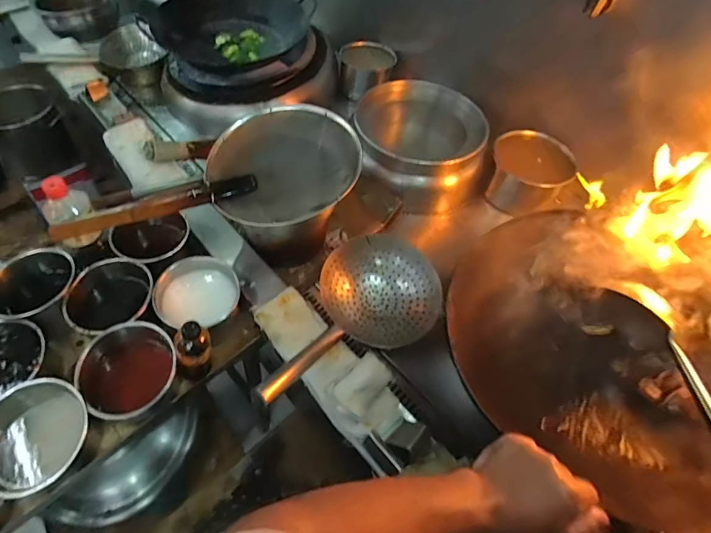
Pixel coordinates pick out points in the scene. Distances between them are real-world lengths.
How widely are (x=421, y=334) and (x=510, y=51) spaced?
761 millimetres

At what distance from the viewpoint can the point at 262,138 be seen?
0.80 m

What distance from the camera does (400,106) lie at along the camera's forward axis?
1066mm

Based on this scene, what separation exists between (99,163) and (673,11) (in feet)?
5.97

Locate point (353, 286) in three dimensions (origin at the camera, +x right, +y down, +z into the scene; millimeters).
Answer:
(-9, 40, 881)

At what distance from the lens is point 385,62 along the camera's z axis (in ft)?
4.24

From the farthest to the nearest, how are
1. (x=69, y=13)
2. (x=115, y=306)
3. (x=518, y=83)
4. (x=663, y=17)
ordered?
(x=69, y=13), (x=518, y=83), (x=663, y=17), (x=115, y=306)

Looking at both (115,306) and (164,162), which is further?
(164,162)

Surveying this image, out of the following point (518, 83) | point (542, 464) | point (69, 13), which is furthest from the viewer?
point (69, 13)

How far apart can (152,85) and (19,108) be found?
0.58 meters

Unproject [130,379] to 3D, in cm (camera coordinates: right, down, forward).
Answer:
(-42.5, 21.1, 76.3)

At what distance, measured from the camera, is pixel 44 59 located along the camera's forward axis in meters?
1.17

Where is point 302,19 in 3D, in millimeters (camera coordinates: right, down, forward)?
(-160, -739, 1180)

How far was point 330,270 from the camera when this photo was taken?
85.7 cm

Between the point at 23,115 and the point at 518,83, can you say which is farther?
the point at 23,115

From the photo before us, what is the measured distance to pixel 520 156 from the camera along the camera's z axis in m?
1.08

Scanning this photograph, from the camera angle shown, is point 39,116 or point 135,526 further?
point 39,116

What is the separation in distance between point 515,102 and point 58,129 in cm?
162.2

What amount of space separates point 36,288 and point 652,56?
1333 mm

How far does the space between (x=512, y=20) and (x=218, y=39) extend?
806mm

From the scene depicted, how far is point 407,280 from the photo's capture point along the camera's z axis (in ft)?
2.91

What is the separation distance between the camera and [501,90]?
114.6 centimetres

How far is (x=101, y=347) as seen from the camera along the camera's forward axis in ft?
2.21
